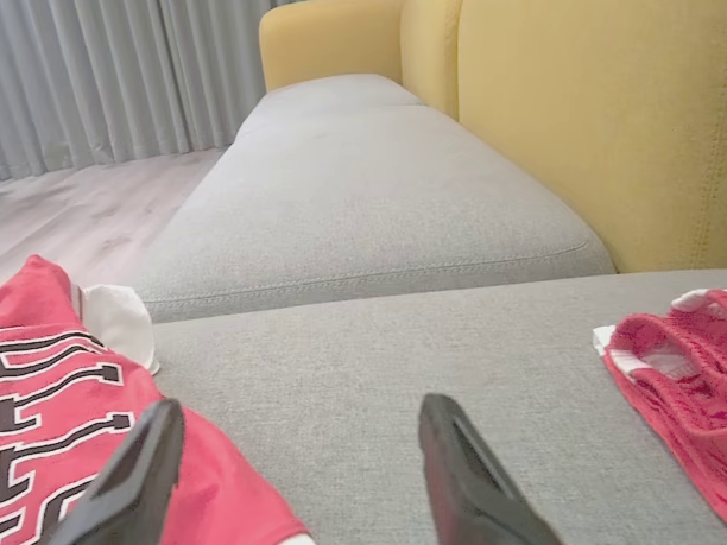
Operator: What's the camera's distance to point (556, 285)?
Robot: 46.4 cm.
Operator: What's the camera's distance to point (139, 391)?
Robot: 24.9 cm.
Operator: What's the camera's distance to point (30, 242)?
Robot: 216.8 cm.
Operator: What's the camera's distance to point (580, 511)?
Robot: 22.8 cm.
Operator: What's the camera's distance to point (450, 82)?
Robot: 165.8 cm.
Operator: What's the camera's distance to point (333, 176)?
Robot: 85.6 cm.
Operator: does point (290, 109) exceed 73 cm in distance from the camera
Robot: Yes.
